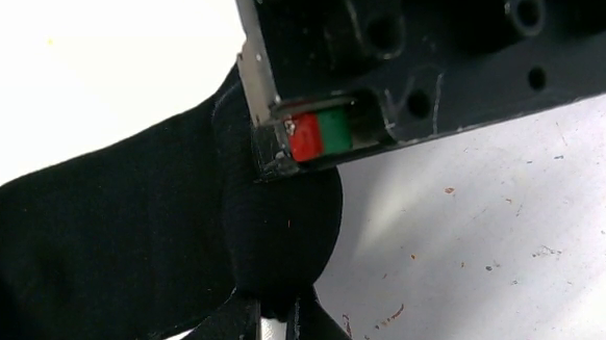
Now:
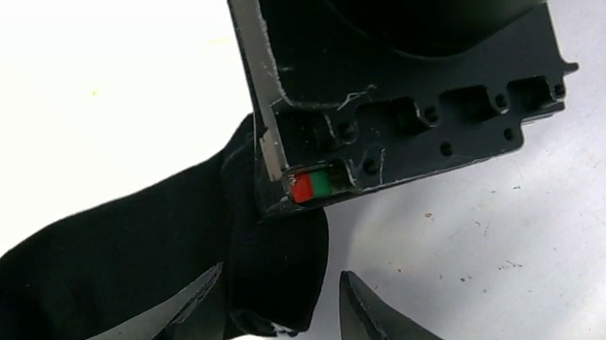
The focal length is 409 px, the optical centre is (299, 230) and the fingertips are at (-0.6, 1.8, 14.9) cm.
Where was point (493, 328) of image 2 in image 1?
[523, 326]
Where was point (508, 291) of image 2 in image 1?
[544, 283]
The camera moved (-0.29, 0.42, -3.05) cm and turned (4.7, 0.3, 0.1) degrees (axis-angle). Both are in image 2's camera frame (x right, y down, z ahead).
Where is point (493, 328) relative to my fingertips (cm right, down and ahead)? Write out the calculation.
Match in image 1: (523, 326)
Lens distortion: small
Corrected for the turn = (523, 326) rotated by (-4.7, -0.3, -0.1) degrees = (526, 361)
Parallax in x = 526 - 493 = 33 px
Pixels from centre = 526 - 299 = 227 px
Depth = (focal length * move right - pixels from centre * move ahead) / parallax = (409 * (-0.29) - 227 * (-3.05)) / 33 = (-118.61 - (-692.35)) / 33 = 573.74 / 33 = 17.4 cm
Right of the camera = (x - centre x) * depth / focal length = (493 - 299) * 17.4 / 409 = 8.3 cm
Down from the camera = (y - centre y) * depth / focal length = (328 - 230) * 17.4 / 409 = 4.2 cm
Offset = (right, down, depth) - fingertips = (8.3, 4.2, 17.4) - (-0.6, 1.8, 14.9) = (8.9, 2.4, 2.5) cm
Between the fingers? no
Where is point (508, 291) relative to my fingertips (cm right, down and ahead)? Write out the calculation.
Match in image 1: (544, 283)
Lens distortion: small
Corrected for the turn = (544, 283) rotated by (-4.7, -0.3, -0.1) degrees = (545, 317)
Parallax in x = 545 - 508 = 37 px
Pixels from centre = 545 - 299 = 246 px
Depth = (focal length * move right - pixels from centre * move ahead) / parallax = (409 * (-0.29) - 246 * (-3.05)) / 37 = (-118.61 - (-750.3)) / 37 = 631.69 / 37 = 17.1 cm
Right of the camera = (x - centre x) * depth / focal length = (508 - 299) * 17.1 / 409 = 8.7 cm
Down from the camera = (y - centre y) * depth / focal length = (291 - 230) * 17.1 / 409 = 2.6 cm
Offset = (right, down, depth) - fingertips = (8.7, 2.6, 17.1) - (-0.6, 1.8, 14.9) = (9.3, 0.8, 2.2) cm
Between the fingers? no
